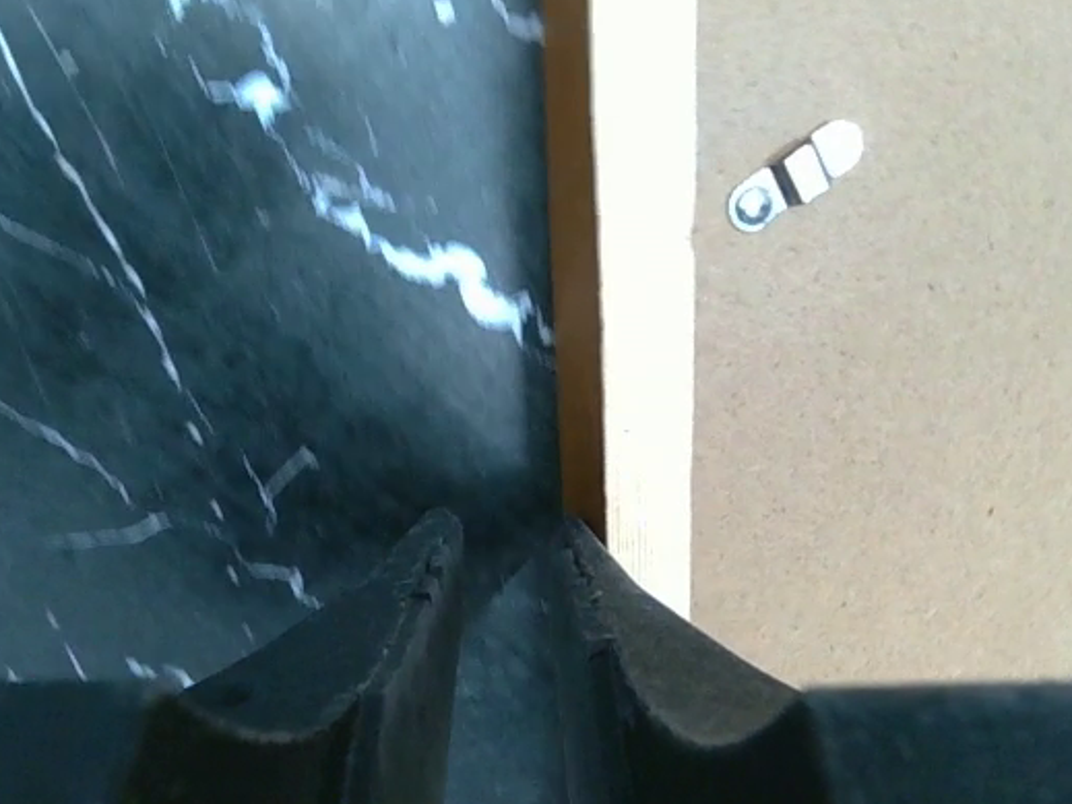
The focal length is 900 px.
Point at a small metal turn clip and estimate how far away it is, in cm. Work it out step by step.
Position in the image: (796, 180)
Edge pixels: (731, 222), (862, 132)
Span in the image = sqrt((862 - 731)^2 + (222 - 132)^2) = 159 px
Real span: about 2.6 cm
Distance = focal length * real span / span in the image = 900 * 2.6 / 159 = 14.7 cm
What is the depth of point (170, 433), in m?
0.132
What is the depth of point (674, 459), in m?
0.146
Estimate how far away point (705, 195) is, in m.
0.139
